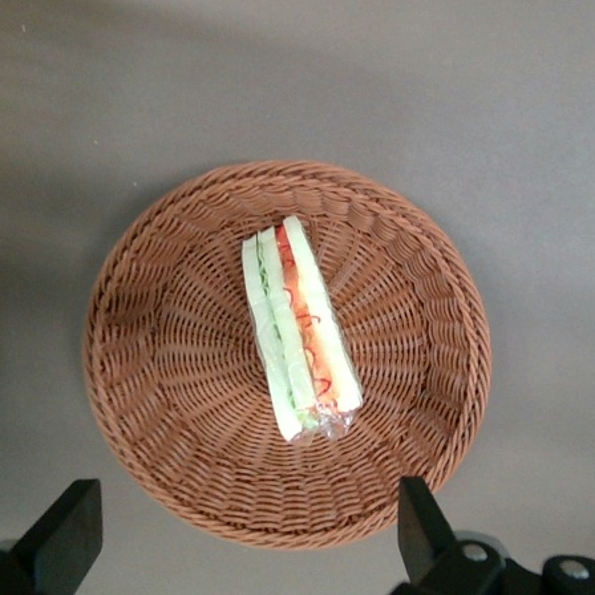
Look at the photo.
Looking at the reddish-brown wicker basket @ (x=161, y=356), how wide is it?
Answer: About 29.1 cm across.
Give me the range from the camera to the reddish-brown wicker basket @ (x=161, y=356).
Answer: Approximately 41.4 cm.
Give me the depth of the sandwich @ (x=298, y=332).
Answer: Depth: 31.7 cm.
